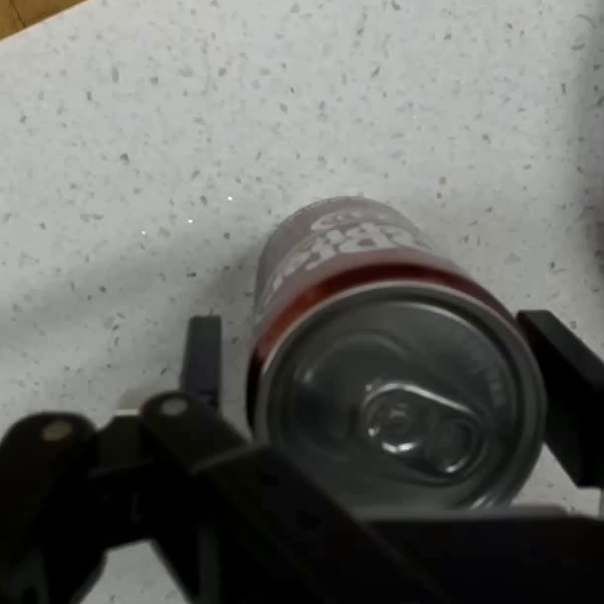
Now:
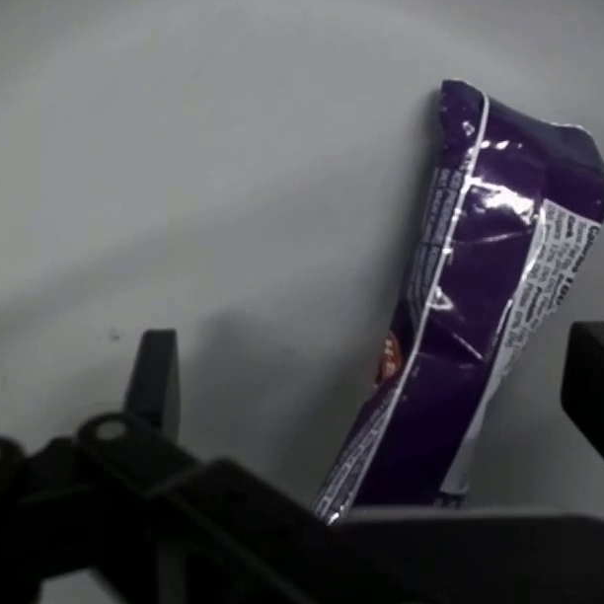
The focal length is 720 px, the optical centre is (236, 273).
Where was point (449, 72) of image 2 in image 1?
out of view
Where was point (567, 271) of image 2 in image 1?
out of view
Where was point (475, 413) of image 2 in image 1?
out of view
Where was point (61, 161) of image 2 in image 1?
out of view
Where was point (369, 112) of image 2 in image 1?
out of view
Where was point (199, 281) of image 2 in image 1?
out of view
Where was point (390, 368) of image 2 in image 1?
out of view
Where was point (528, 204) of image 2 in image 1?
out of view
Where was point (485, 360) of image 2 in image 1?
out of view
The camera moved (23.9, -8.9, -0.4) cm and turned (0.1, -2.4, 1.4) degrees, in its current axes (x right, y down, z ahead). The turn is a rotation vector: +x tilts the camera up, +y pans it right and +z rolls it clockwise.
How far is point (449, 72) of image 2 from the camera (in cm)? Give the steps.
Match in image 1: out of view, so can't triangulate
Depth ≈ 17.7 cm
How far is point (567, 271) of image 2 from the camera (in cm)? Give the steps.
Match in image 1: out of view, so can't triangulate
Depth ≈ 16.4 cm
